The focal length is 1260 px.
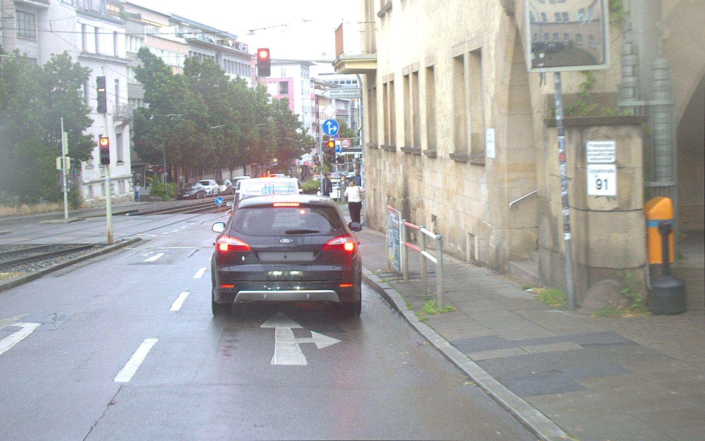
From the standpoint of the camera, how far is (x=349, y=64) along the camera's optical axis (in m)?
39.6

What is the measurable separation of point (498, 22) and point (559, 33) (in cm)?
612

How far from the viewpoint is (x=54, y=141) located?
77.8 m

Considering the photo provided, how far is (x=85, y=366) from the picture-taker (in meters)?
11.2

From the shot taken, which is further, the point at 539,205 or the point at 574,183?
the point at 539,205

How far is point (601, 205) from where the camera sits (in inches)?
543

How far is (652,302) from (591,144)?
1.82 metres

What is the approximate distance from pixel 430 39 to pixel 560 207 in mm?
12488

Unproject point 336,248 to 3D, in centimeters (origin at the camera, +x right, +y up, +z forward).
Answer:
(-15, -36, 1422)

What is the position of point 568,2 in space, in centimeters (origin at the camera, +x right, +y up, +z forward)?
(239, 232, 1376)

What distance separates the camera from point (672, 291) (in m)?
13.5

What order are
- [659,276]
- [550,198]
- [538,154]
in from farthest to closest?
1. [538,154]
2. [550,198]
3. [659,276]

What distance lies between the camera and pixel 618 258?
542 inches

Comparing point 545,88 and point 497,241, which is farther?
point 497,241

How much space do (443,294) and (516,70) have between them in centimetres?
359

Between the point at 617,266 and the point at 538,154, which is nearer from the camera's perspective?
the point at 617,266

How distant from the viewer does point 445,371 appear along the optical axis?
1137cm

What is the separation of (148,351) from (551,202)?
238 inches

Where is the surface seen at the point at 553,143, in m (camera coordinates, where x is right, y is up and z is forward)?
(2.59, 0.92, 16.01)

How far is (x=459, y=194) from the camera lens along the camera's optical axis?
24274 mm

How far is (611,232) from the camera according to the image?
13.8 meters

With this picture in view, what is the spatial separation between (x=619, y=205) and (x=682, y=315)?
1.34 meters

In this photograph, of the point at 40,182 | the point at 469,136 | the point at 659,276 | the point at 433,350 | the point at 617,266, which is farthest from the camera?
the point at 40,182
